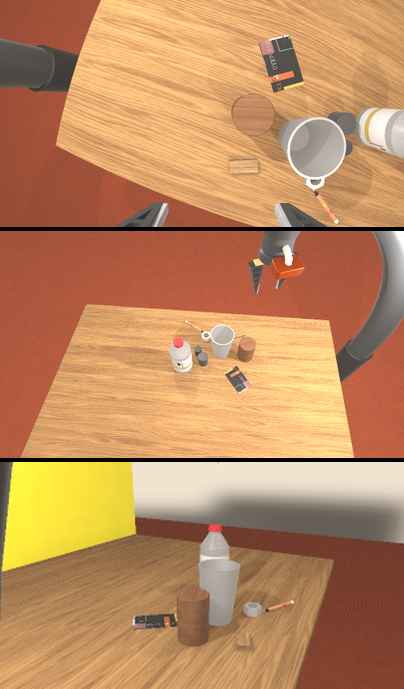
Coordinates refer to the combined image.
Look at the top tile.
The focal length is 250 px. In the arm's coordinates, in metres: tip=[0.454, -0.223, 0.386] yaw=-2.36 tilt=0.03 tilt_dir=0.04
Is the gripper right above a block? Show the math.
Block: at (243, 165)
Spot straight below the gripper: (226, 133)
Error right in the picture ≈ 0.029 m
Error up in the picture ≈ -0.052 m
Picture right, in the arm's axes = (cos(yaw), sin(yaw)) = (cos(-2.36), sin(-2.36)) = (-0.710, -0.704)
Picture up, in the arm's axes = (-sin(yaw), cos(yaw)) = (0.704, -0.710)
Move = error right × picture right + error up × picture up = 0.029 × (-0.710, -0.704) + (-0.052) × (0.704, -0.710) = (-0.057, 0.017) m
New position = tip + move = (0.454, -0.223) + (-0.057, 0.017) = (0.397, -0.206) m
Distance to move = √((-0.057)² + 0.017²) = 0.059 m
Lined up (within 0.02 m)? 0.059 ≥ 0.02, so no
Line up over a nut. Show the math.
Nut: at (315, 183)
Spot straight below the gripper: (226, 133)
Error right in the picture ≈ 0.152 m
Error up in the picture ≈ -0.085 m
Picture right, in the arm's axes = (cos(yaw), sin(yaw)) = (cos(-2.36), sin(-2.36)) = (-0.710, -0.704)
Picture up, in the arm's axes = (-sin(yaw), cos(yaw)) = (0.704, -0.710)
Move = error right × picture right + error up × picture up = 0.152 × (-0.710, -0.704) + (-0.085) × (0.704, -0.710) = (-0.168, -0.047) m
New position = tip + move = (0.454, -0.223) + (-0.168, -0.047) = (0.286, -0.270) m
Distance to move = √((-0.168)² + (-0.047)²) = 0.174 m
Lined up to begin with (within 0.02 m)? 0.174 ≥ 0.02, so no
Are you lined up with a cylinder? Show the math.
Cylinder: at (252, 114)
Spot straight below the gripper: (226, 133)
Error right in the picture ≈ 0.035 m
Error up in the picture ≈ 0.035 m
Picture right, in the arm's axes = (cos(yaw), sin(yaw)) = (cos(-2.36), sin(-2.36)) = (-0.710, -0.704)
Picture up, in the arm's axes = (-sin(yaw), cos(yaw)) = (0.704, -0.710)
Move = error right × picture right + error up × picture up = 0.035 × (-0.710, -0.704) + 0.035 × (0.704, -0.710) = (0.000, -0.049) m
New position = tip + move = (0.454, -0.223) + (0.000, -0.049) = (0.454, -0.272) m
Distance to move = √(0.000² + (-0.049)²) = 0.049 m
Lined up (within 0.02 m)? 0.049 ≥ 0.02, so no
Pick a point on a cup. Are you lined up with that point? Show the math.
Cup: at (313, 146)
Spot straight below the gripper: (226, 133)
Error right in the picture ≈ 0.137 m
Error up in the picture ≈ -0.016 m
Picture right, in the arm's axes = (cos(yaw), sin(yaw)) = (cos(-2.36), sin(-2.36)) = (-0.710, -0.704)
Picture up, in the arm's axes = (-sin(yaw), cos(yaw)) = (0.704, -0.710)
Move = error right × picture right + error up × picture up = 0.137 × (-0.710, -0.704) + (-0.016) × (0.704, -0.710) = (-0.109, -0.085) m
New position = tip + move = (0.454, -0.223) + (-0.109, -0.085) = (0.345, -0.308) m
Distance to move = √((-0.109)² + (-0.085)²) = 0.138 m
Lined up (within 0.02 m)? 0.138 ≥ 0.02, so no
